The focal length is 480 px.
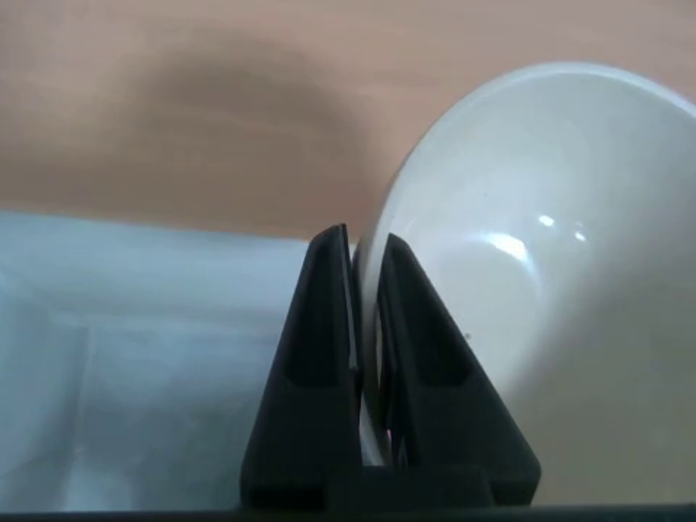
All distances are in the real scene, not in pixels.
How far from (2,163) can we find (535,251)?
0.222m

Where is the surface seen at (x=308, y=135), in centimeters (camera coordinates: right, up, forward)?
(-2.2, 6.7, 25.0)

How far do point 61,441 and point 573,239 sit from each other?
0.920 m

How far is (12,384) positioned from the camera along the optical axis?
0.564m

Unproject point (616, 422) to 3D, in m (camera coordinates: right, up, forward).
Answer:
(0.083, -0.050, 0.148)

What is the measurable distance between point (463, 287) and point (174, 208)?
0.138m

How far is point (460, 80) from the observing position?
295 mm

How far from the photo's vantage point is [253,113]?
0.244m

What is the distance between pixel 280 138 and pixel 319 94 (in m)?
0.037

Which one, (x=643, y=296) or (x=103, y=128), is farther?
(x=103, y=128)

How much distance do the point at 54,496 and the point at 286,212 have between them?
2.865 ft

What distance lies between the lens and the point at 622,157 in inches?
5.50

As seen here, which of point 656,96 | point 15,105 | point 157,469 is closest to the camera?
point 656,96

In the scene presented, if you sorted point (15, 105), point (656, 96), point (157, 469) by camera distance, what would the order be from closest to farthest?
point (656, 96)
point (15, 105)
point (157, 469)

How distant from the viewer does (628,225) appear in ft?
0.494

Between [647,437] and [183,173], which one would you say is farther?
[183,173]

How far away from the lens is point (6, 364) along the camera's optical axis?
54.2 cm

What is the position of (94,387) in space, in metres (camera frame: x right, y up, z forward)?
(-0.493, -0.247, 0.883)

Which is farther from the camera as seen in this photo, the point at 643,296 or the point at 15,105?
the point at 15,105

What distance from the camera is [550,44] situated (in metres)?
0.332

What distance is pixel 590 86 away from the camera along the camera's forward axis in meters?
0.122

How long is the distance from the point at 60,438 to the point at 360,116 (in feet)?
2.708

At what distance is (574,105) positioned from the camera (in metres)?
0.128
